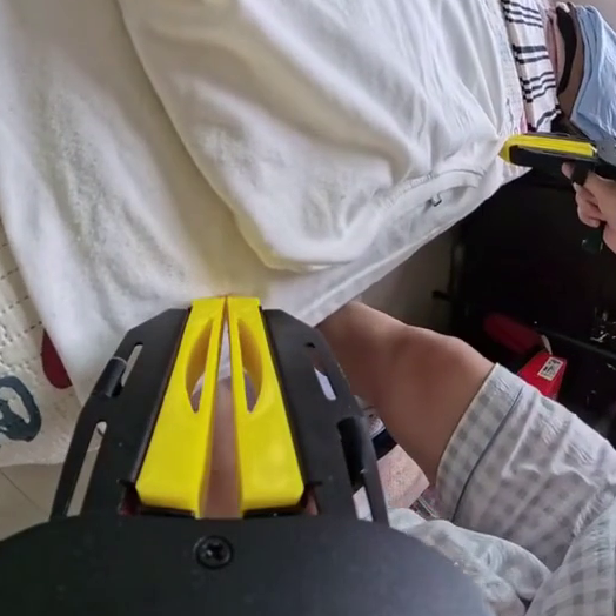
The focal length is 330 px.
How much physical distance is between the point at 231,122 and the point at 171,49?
0.043m

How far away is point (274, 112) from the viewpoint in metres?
0.141

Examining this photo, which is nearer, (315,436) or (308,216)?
(315,436)

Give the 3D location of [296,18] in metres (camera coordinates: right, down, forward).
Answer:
(0.004, -0.142, 0.127)

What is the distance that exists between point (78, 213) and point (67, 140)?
3.4 cm

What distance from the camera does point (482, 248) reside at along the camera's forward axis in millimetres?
1293

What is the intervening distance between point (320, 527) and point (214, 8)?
0.173m

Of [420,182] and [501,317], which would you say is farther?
[501,317]

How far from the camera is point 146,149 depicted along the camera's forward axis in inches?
4.94

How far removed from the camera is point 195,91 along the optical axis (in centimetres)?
11.8

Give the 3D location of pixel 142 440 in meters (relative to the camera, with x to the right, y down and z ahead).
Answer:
(-0.036, 0.031, 0.065)

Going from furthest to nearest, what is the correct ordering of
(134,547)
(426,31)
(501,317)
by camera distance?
(501,317) > (426,31) > (134,547)

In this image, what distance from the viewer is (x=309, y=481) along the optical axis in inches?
2.60

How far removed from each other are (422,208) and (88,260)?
10.16 inches

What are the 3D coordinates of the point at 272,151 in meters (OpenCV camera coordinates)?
(-0.015, -0.075, 0.148)

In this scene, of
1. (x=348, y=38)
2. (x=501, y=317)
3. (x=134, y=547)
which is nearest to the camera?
(x=134, y=547)

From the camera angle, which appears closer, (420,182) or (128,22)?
(128,22)

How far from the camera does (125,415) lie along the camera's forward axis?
6.9 centimetres

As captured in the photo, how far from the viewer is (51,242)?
4.40 inches

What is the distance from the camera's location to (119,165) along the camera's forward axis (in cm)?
12.0

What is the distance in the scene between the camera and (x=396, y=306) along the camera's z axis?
129.2cm

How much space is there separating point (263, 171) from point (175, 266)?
64mm

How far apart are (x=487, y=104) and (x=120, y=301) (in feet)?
1.250
